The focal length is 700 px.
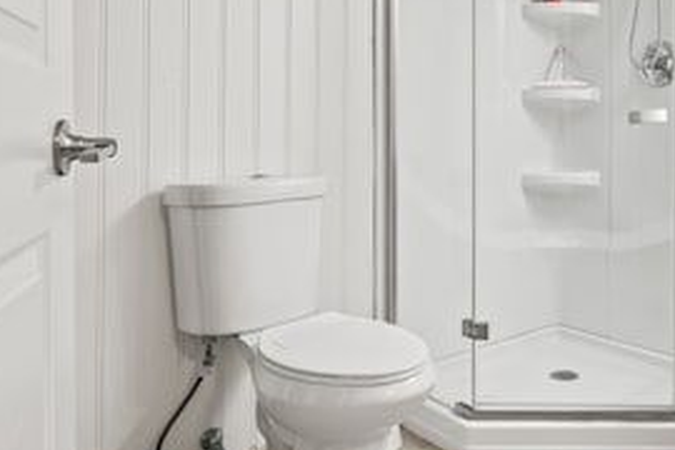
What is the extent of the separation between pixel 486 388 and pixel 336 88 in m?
1.13

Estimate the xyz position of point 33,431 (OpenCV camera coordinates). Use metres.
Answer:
(-0.31, 0.22, 0.89)

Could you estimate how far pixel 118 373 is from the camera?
2134 millimetres

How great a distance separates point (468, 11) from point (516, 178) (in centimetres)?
64

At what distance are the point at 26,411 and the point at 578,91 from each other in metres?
2.09

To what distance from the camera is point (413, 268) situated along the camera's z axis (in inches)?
98.5

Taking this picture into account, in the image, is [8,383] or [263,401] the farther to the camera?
[263,401]

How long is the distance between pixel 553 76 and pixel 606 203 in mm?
518

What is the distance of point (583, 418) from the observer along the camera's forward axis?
2100mm

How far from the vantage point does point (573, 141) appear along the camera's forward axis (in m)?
2.49

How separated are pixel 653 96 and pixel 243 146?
135 centimetres

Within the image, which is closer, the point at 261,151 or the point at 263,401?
the point at 263,401

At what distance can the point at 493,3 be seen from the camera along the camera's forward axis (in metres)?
2.39

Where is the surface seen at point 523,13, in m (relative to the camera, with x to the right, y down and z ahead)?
(0.69, -0.78, 2.43)

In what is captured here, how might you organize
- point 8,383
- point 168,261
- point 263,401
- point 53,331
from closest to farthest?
point 8,383 → point 53,331 → point 263,401 → point 168,261

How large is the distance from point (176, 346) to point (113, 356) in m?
0.16

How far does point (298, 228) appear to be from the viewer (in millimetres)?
2122

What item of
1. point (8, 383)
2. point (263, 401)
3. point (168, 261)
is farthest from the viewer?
point (168, 261)

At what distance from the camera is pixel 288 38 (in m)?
2.28

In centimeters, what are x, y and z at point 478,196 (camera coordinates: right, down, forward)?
(50, -10, 241)

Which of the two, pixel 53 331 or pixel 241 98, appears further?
pixel 241 98

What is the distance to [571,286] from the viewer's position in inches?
103

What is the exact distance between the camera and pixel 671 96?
82.1 inches
